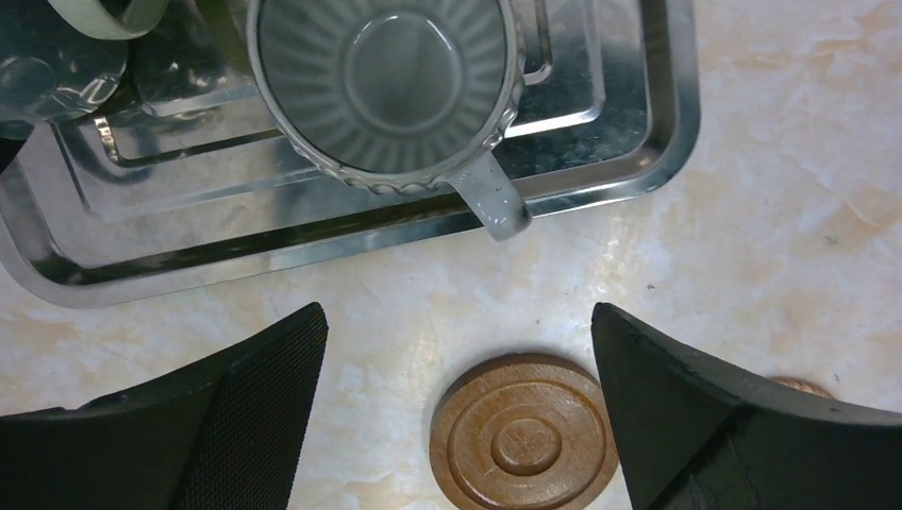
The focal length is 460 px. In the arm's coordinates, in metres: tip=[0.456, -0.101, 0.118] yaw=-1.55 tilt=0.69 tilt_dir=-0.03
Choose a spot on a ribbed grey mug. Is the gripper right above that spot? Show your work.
Ribbed grey mug: at (389, 74)
Where the gripper would land: (450, 259)
Gap right in the image: about -0.029 m
Gap up in the image: about 0.091 m
Image right, in the arm's axes = (cos(yaw), sin(yaw)) = (cos(-1.55), sin(-1.55)) = (0.021, -1.000)
Image up, in the arm's axes = (-sin(yaw), cos(yaw)) = (1.000, 0.021)
Move = gap right * image right + gap up * image up = -0.029 * (0.021, -1.000) + 0.091 * (1.000, 0.021) = (0.090, 0.031) m
Goal = tip + move = (0.456, -0.101) + (0.090, 0.031) = (0.546, -0.070) m
Length of the move = sqrt(0.090^2 + 0.031^2) = 0.095 m
Lined up (within 0.02 m)? 0.095 >= 0.02, so no
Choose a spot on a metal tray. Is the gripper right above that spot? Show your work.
Metal tray: at (164, 199)
Where the gripper would land: (450, 259)
Gap right in the image: about -0.144 m
Gap up in the image: about 0.031 m
Image right, in the arm's axes = (cos(yaw), sin(yaw)) = (cos(-1.55), sin(-1.55)) = (0.021, -1.000)
Image up, in the arm's axes = (-sin(yaw), cos(yaw)) = (1.000, 0.021)
Move = gap right * image right + gap up * image up = -0.144 * (0.021, -1.000) + 0.031 * (1.000, 0.021) = (0.028, 0.145) m
Goal = tip + move = (0.456, -0.101) + (0.028, 0.145) = (0.484, 0.044) m
Length of the move = sqrt(0.028^2 + 0.145^2) = 0.148 m
Lined up (within 0.02 m)? 0.148 >= 0.02, so no
